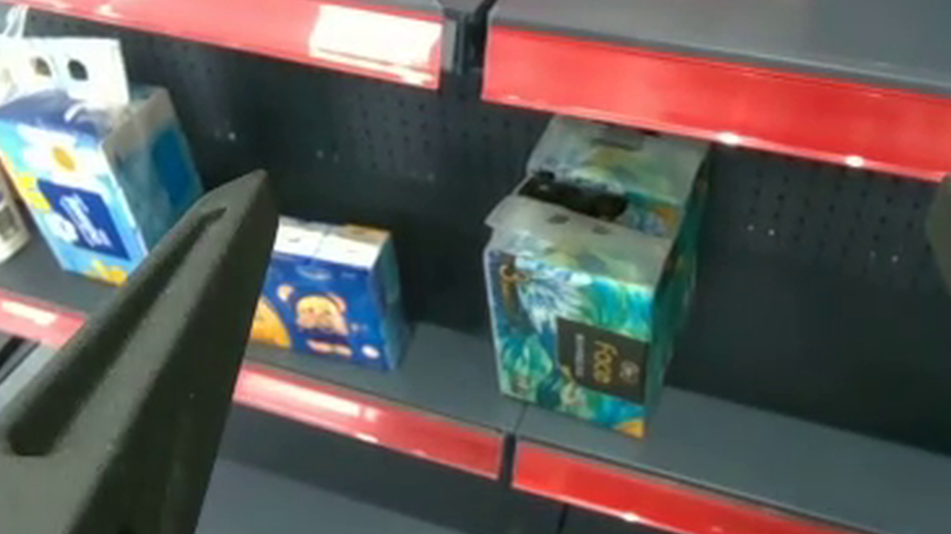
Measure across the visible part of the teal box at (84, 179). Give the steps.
Real span ≈ 14.9 cm
Endpoints: (30, 209), (179, 128)
Span in pixels = sqrt((179 - 30)^2 + (209 - 128)^2) = 170 px
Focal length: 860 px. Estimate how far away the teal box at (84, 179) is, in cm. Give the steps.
Distance = focal length * real span / span in pixels = 860 * 14.9 / 170 = 75.4 cm
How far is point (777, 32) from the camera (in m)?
0.436
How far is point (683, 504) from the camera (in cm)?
68.1
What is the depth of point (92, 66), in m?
0.698
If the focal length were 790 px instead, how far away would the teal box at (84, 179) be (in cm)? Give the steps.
Distance = focal length * real span / span in pixels = 790 * 14.9 / 170 = 69.2 cm
